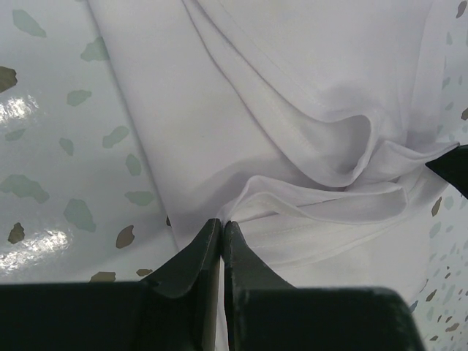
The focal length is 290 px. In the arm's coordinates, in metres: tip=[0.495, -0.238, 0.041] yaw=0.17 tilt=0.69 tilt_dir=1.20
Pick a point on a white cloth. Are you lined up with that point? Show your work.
White cloth: pixel (306, 121)
Spot straight below the gripper: (210, 211)
Error right in the image ≈ 0.060 m
Error up in the image ≈ 0.051 m
Image right, in the arm's axes = (cos(yaw), sin(yaw)) = (cos(0.17), sin(0.17)) = (0.986, 0.169)
Image up, in the arm's axes = (-sin(yaw), cos(yaw)) = (-0.169, 0.986)
Move = error right * image right + error up * image up = 0.060 * (0.986, 0.169) + 0.051 * (-0.169, 0.986) = (0.051, 0.060) m
Goal = tip + move = (0.495, -0.238) + (0.051, 0.060) = (0.546, -0.178) m
Distance to move = sqrt(0.051^2 + 0.060^2) = 0.079 m
Lined up (within 0.02 m)? 0.079 >= 0.02, so no
